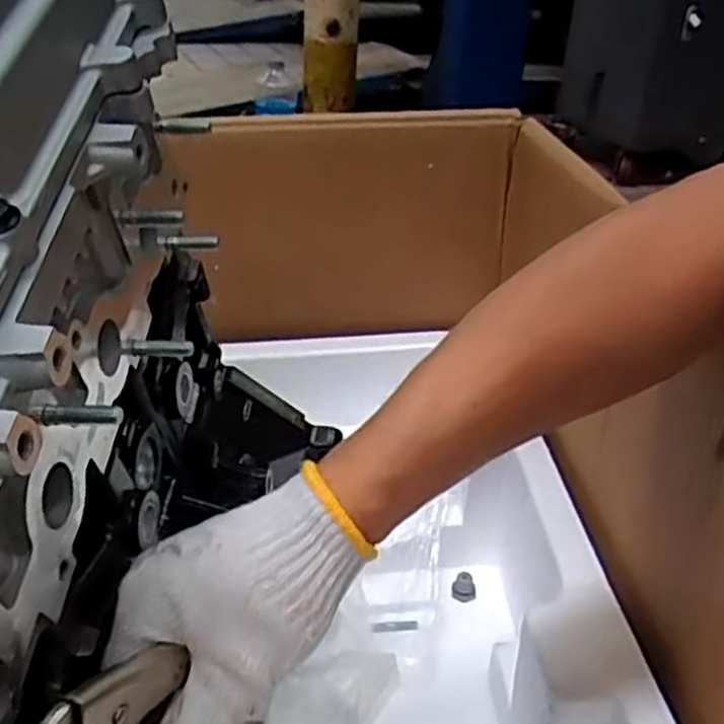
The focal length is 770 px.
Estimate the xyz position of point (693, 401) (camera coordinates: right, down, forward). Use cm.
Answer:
(18.7, 2.2, 43.8)

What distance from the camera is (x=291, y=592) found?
0.33 m

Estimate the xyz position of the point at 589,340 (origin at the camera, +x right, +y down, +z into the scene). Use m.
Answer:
(0.101, -0.010, 0.345)

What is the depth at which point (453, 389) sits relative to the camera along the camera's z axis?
348 mm

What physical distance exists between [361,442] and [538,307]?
102mm

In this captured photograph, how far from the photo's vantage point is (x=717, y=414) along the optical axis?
1.360 ft

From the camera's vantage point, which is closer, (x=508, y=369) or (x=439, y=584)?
(x=508, y=369)

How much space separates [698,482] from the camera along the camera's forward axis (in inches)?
17.38

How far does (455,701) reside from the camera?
26.37 inches

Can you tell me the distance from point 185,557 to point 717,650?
0.951ft

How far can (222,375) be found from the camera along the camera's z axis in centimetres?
53.5

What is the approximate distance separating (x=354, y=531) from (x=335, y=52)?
75.29 inches

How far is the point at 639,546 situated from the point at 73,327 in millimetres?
385

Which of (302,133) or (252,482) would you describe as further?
(302,133)

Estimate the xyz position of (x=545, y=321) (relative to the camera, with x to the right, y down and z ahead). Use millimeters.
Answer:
(80, -18, 341)

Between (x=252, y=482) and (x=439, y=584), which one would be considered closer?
(x=252, y=482)

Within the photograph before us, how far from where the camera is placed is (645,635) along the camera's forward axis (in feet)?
1.66

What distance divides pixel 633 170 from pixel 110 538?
2031mm

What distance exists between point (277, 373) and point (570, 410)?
0.52 meters

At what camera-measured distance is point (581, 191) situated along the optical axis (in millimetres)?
620

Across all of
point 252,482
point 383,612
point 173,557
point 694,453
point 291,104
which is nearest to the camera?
point 173,557

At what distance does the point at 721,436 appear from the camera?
0.41 metres

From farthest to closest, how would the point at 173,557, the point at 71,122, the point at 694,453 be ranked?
1. the point at 694,453
2. the point at 173,557
3. the point at 71,122
